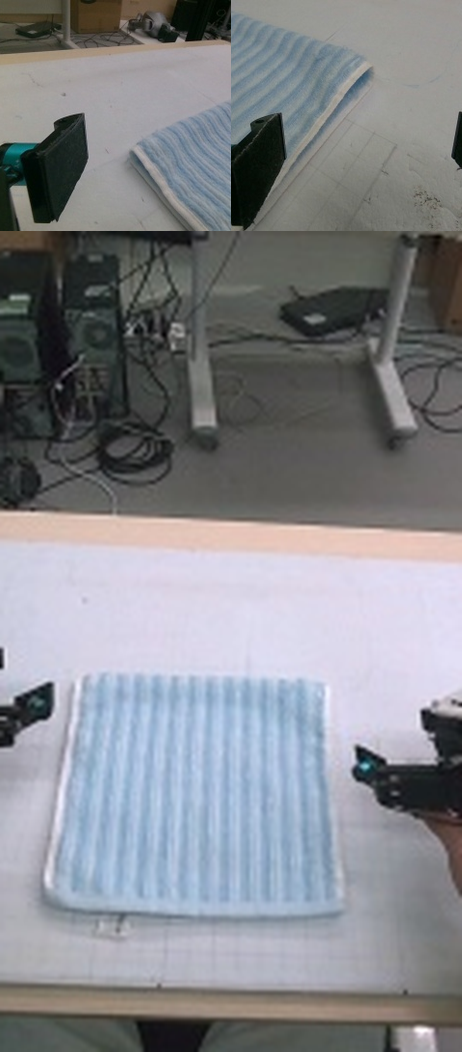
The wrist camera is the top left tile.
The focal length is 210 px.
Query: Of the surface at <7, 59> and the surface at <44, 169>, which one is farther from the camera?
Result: the surface at <7, 59>
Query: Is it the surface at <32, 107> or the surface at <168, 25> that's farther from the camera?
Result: the surface at <168, 25>
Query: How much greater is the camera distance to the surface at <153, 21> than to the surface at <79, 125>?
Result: 223.8 cm
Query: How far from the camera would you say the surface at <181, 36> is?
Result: 252.7 cm
